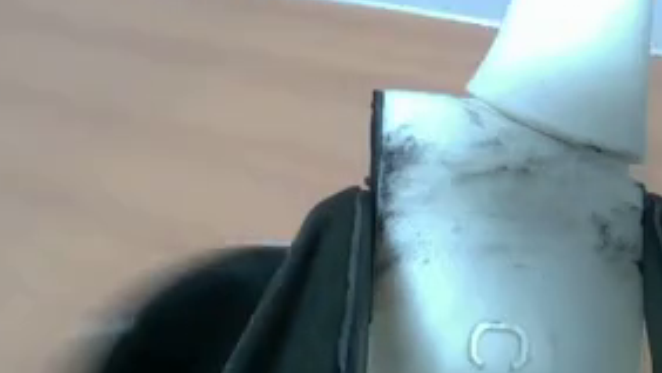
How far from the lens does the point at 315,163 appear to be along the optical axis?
69.1cm

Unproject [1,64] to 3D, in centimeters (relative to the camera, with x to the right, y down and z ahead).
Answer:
(-36.5, -13.5, 93.3)

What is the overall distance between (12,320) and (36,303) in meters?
0.021

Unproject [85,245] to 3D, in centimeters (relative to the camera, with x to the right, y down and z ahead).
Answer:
(-20.6, 5.1, 68.7)

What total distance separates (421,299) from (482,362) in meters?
0.014

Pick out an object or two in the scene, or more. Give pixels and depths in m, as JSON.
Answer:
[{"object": "knife", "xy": [508, 369], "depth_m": 0.119}]

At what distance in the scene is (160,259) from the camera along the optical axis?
2.138ft

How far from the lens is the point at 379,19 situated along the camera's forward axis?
2.695ft

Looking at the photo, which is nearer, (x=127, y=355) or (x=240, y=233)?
(x=127, y=355)

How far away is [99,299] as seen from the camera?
2.093 ft

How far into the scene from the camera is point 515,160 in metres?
0.125

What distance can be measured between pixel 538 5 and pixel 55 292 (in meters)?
0.601

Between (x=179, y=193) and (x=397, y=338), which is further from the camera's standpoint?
(x=179, y=193)

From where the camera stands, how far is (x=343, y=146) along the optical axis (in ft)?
2.286

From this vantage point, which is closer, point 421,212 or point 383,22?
point 421,212

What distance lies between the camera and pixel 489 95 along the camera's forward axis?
0.128 meters

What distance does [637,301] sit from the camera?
0.119 metres
